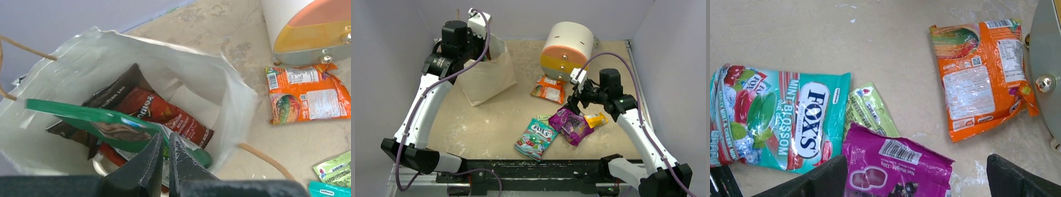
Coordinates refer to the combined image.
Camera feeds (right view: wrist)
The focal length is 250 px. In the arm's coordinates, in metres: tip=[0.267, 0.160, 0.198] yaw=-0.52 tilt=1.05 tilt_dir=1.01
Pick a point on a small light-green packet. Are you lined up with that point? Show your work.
Small light-green packet: pixel (869, 110)
Going straight down, the gripper lands at: (909, 165)
Gap right in the image ≈ -0.051 m
Gap up in the image ≈ 0.073 m
Image right, in the arm's axes = (cos(yaw), sin(yaw)) = (cos(-0.52), sin(-0.52)) = (0.868, -0.497)
Image up, in the arm's axes = (-sin(yaw), cos(yaw)) = (0.497, 0.868)
Move = gap right × image right + gap up × image up = -0.051 × (0.868, -0.497) + 0.073 × (0.497, 0.868) = (-0.008, 0.089) m
Target = tip + move = (0.267, 0.160) + (-0.008, 0.089) = (0.259, 0.249) m
Length of the move = √((-0.008)² + 0.089²) = 0.089 m
Lined up (within 0.02 m)? 0.089 ≥ 0.02, so no
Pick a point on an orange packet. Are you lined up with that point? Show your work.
Orange packet: pixel (984, 85)
Going straight down, the gripper lands at: (909, 165)
Gap right in the image ≈ 0.098 m
Gap up in the image ≈ 0.105 m
Image right, in the arm's axes = (cos(yaw), sin(yaw)) = (cos(-0.52), sin(-0.52)) = (0.868, -0.497)
Image up, in the arm's axes = (-sin(yaw), cos(yaw)) = (0.497, 0.868)
Move = gap right × image right + gap up × image up = 0.098 × (0.868, -0.497) + 0.105 × (0.497, 0.868) = (0.137, 0.042) m
Target = tip + move = (0.267, 0.160) + (0.137, 0.042) = (0.404, 0.202) m
Length of the move = √(0.137² + 0.042²) = 0.143 m
Lined up (within 0.02 m)? 0.143 ≥ 0.02, so no
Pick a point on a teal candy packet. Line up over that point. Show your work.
Teal candy packet: pixel (774, 123)
Going straight down, the gripper lands at: (909, 165)
Gap right in the image ≈ -0.161 m
Gap up in the image ≈ 0.051 m
Image right, in the arm's axes = (cos(yaw), sin(yaw)) = (cos(-0.52), sin(-0.52)) = (0.868, -0.497)
Image up, in the arm's axes = (-sin(yaw), cos(yaw)) = (0.497, 0.868)
Move = gap right × image right + gap up × image up = -0.161 × (0.868, -0.497) + 0.051 × (0.497, 0.868) = (-0.114, 0.124) m
Target = tip + move = (0.267, 0.160) + (-0.114, 0.124) = (0.153, 0.284) m
Length of the move = √((-0.114)² + 0.124²) = 0.168 m
Lined up before moving (within 0.02 m)? 0.168 ≥ 0.02, so no
